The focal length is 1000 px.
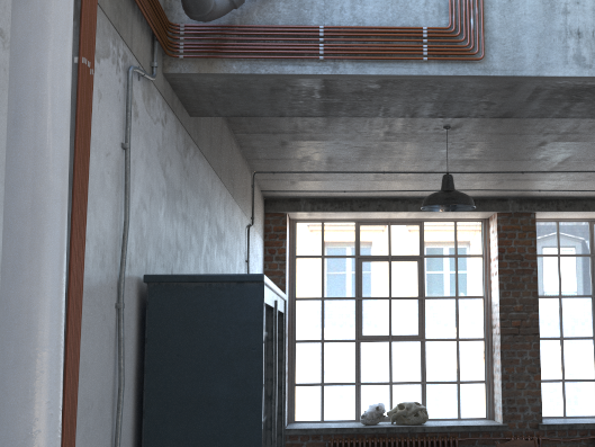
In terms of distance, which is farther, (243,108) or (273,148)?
(273,148)

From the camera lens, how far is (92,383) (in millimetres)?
4015

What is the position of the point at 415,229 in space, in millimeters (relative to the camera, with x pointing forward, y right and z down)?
(14515, 1726, 84)

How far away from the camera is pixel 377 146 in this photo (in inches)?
395

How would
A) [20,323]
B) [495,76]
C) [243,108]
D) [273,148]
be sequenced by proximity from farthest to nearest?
[273,148] > [243,108] > [495,76] > [20,323]

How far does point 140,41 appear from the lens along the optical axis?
4876 mm

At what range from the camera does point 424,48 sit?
5.44m

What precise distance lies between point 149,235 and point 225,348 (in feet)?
2.51

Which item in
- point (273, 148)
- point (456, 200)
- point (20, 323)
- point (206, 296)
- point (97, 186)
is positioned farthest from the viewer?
point (273, 148)

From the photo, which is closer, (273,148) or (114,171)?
(114,171)

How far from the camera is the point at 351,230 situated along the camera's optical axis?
14.5 meters

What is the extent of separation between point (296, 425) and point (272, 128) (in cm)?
595

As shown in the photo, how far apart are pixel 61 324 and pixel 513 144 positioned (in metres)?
7.94

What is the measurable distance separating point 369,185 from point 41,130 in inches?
402

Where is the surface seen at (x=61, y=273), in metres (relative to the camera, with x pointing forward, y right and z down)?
(2.47, -0.56, 0.12)

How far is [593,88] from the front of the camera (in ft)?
18.7

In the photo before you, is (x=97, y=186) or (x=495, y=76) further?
(x=495, y=76)

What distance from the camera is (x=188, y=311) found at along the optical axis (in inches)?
190

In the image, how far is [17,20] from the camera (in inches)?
98.5

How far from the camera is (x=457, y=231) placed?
14476 millimetres

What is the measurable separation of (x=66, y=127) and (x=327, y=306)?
474 inches

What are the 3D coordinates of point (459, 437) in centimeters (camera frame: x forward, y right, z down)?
(1339, 217, 286)

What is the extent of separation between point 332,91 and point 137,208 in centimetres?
155
